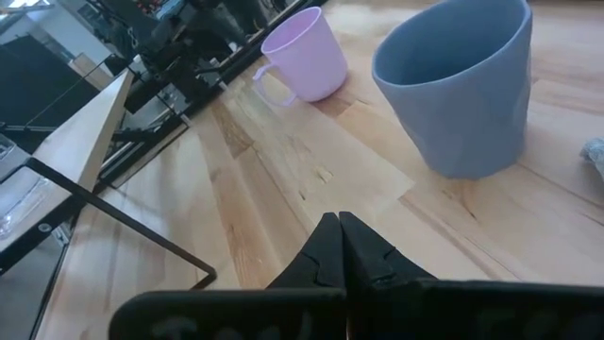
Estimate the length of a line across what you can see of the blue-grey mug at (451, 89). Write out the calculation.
Actual size ≈ 8.5 cm
Edge pixels: (379, 89), (529, 89)
Apparent size = 529 - 379 = 150 px
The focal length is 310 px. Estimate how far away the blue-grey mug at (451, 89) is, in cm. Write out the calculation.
Distance = focal length · actual size / apparent size = 310 · 8.5 / 150 = 17.6 cm
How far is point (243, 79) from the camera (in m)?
0.63
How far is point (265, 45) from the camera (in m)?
0.39
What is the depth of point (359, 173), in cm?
28.7
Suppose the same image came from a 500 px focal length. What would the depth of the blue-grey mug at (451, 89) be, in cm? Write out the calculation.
Distance = focal length · actual size / apparent size = 500 · 8.5 / 150 = 28.3 cm
